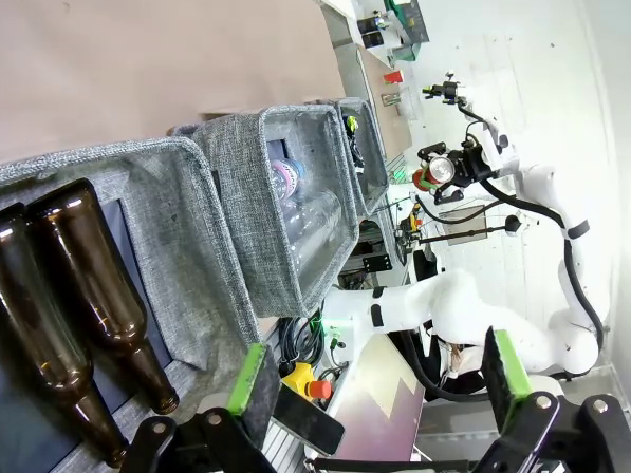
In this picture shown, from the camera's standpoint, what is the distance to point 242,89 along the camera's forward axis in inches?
20.78

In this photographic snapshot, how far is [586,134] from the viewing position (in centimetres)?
281.1

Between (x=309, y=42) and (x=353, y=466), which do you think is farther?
(x=309, y=42)

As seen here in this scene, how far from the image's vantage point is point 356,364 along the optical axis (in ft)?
3.274

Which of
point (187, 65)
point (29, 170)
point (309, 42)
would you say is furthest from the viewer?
point (309, 42)

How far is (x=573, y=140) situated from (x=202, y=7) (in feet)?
11.617

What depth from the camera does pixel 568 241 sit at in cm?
66.1

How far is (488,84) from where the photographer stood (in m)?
3.004

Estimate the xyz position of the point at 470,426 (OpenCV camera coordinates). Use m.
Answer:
(1.461, 1.770, 3.085)

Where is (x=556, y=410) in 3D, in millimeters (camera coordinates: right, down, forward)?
(64, 45, 80)

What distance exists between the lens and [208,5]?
0.460 meters

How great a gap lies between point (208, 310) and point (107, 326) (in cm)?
12.9

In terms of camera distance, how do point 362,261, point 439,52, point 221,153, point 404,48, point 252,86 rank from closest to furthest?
point 221,153
point 252,86
point 362,261
point 404,48
point 439,52

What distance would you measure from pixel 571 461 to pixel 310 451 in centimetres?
75.3

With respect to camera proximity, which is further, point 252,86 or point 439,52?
point 439,52

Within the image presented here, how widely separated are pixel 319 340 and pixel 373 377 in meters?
0.265

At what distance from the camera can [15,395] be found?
184mm

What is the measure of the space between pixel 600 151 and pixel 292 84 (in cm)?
345.2

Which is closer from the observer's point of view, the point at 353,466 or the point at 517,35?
the point at 353,466

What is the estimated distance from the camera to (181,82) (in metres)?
0.399

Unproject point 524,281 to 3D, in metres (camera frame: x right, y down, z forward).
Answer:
(2.035, 0.429, 3.333)

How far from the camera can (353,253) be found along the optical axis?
2.134 metres

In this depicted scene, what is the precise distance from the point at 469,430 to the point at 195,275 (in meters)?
3.585
